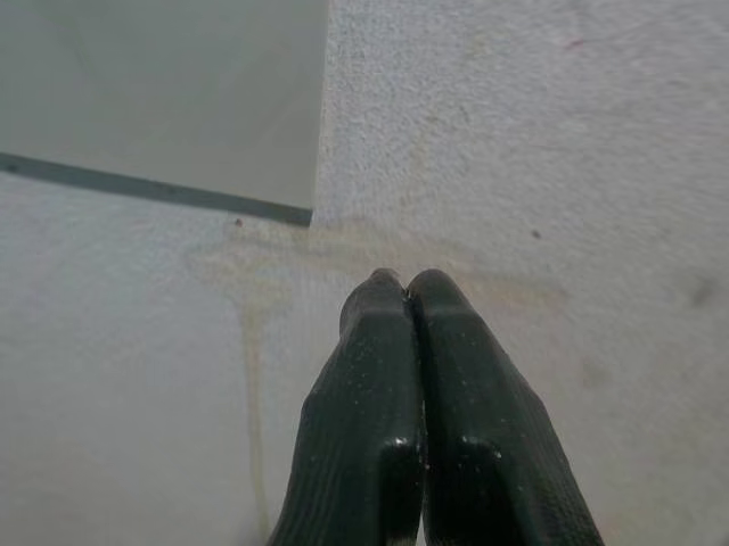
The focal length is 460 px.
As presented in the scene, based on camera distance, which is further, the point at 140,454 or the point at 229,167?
the point at 140,454

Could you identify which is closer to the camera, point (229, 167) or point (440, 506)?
point (440, 506)

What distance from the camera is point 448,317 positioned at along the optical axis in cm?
7.5

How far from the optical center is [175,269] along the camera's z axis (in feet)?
0.735

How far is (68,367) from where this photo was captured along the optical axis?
277 mm

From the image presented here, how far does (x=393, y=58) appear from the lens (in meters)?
0.163

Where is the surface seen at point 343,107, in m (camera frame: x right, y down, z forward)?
(-0.008, -0.060, 0.174)

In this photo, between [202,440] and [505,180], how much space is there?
24.1cm

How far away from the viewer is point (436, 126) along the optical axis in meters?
0.173

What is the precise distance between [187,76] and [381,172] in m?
0.082

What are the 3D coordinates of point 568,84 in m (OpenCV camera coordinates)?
(0.070, -0.063, 0.158)

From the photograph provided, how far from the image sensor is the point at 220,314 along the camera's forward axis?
0.770 ft

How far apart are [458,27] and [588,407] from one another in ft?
0.603

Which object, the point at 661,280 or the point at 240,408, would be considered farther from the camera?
the point at 240,408

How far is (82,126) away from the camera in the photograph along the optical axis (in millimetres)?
192

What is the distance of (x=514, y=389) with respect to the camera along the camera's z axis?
0.212 feet

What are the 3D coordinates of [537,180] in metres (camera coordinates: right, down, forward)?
(0.066, -0.034, 0.177)

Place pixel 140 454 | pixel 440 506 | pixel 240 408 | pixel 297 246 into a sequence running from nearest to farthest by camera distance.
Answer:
1. pixel 440 506
2. pixel 297 246
3. pixel 240 408
4. pixel 140 454

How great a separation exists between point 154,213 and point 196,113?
0.054 metres

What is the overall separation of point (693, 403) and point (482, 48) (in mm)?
189

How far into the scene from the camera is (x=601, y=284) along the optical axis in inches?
7.62

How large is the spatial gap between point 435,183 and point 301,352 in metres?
0.113

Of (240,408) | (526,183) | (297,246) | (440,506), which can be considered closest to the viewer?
(440,506)
